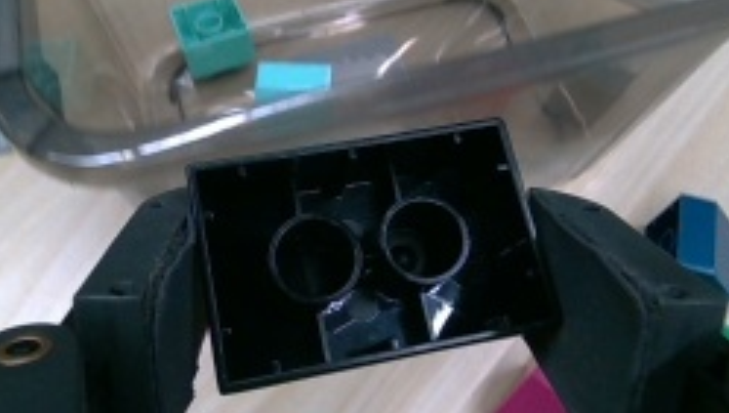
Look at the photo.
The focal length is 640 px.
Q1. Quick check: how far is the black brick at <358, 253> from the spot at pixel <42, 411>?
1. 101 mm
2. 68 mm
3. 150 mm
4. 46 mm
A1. 4.

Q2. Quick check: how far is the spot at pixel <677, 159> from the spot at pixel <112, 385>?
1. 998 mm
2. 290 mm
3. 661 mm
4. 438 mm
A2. 2.

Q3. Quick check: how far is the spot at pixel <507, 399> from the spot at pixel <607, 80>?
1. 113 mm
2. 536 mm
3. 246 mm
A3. 1.

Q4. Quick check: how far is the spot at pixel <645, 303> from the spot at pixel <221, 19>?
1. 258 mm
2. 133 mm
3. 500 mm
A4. 1.

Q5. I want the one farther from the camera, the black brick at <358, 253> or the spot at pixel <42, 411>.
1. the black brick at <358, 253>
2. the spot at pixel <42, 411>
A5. 1.

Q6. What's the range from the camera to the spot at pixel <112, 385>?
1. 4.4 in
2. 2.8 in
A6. 2.

